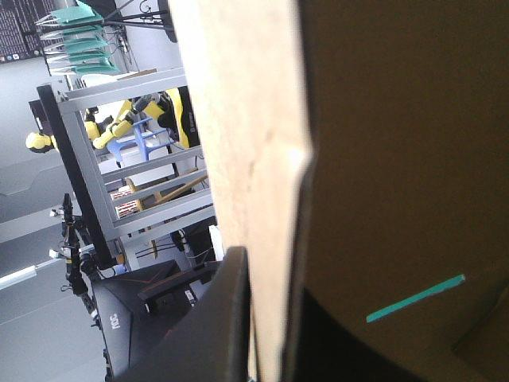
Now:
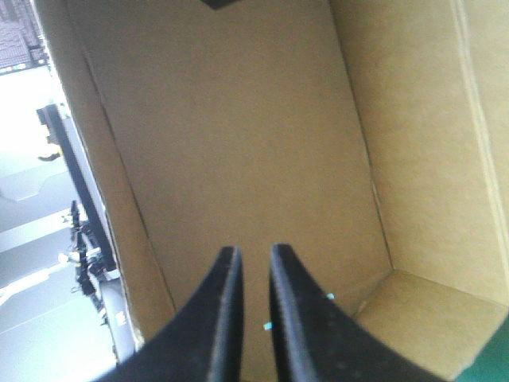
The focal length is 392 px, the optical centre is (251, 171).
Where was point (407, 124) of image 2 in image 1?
out of view
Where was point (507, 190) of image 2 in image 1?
out of view
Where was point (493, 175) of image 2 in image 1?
out of view
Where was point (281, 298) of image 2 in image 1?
on the gripper
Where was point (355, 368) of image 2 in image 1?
on the gripper
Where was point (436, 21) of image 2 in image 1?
out of view
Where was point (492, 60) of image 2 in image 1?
out of view
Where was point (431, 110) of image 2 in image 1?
out of view
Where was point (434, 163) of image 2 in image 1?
out of view
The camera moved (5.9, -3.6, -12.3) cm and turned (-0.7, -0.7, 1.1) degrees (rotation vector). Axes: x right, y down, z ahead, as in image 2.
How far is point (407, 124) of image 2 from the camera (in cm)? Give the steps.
In image 1: out of view, so can't triangulate
Depth: about 25.7 cm
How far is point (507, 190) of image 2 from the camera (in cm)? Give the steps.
In image 1: out of view, so can't triangulate
Depth: about 21.1 cm
